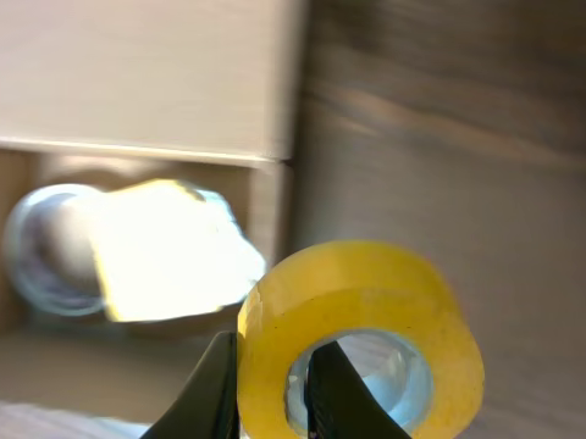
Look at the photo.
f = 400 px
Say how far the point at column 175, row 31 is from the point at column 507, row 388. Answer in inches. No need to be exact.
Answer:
approximately 12 in
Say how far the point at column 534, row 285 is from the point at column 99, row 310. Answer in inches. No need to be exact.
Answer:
approximately 12 in
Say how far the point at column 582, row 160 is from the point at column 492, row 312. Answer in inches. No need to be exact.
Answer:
approximately 4 in
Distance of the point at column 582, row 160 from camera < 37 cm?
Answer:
yep
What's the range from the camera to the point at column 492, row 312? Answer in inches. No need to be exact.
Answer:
approximately 11 in
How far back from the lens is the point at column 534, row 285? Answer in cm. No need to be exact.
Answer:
approximately 27 cm
